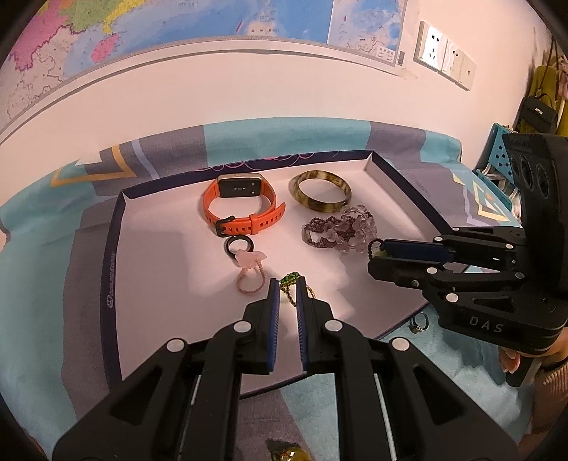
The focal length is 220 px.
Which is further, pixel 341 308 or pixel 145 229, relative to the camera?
pixel 145 229

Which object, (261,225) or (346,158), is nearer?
(261,225)

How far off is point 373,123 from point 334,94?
0.09 meters

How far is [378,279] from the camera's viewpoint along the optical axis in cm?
14.5

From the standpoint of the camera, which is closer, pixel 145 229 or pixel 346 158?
pixel 145 229

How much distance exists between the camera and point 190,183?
19.3 cm

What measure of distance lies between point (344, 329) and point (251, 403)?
8.2 centimetres

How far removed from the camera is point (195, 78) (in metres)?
0.19

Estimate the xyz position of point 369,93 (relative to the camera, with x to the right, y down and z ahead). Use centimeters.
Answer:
(13.2, -21.5, 27.8)

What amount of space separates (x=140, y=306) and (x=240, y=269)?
0.08 m

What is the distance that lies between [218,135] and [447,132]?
0.53m

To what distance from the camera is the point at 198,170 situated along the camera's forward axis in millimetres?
190

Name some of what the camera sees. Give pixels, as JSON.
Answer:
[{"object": "green-beaded gold chain", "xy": [289, 284]}]

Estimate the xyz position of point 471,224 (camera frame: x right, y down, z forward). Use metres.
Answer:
(0.268, -0.006, 0.229)

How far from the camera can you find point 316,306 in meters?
0.09

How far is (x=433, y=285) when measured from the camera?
4.02 inches

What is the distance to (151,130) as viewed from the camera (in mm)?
213

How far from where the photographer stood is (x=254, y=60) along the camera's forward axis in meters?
0.20
